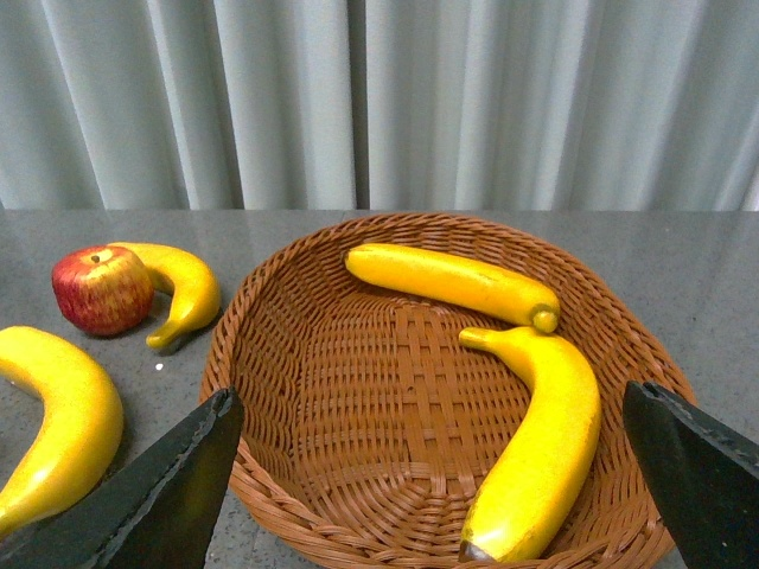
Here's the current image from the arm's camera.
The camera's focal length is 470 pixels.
Prompt: What is the lateral distance, with direction, from the gripper tips to the straighter banana at (451,281)? Answer "not visible" if you can't see it.
Response: It's 4.8 centimetres right.

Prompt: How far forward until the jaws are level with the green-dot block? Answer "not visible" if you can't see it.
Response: not visible

Prompt: Distance the end effector must still advance to draw even with the curved banana at (541,451)? Answer "not visible" if you can't see it.
Response: Roughly 8.5 centimetres.

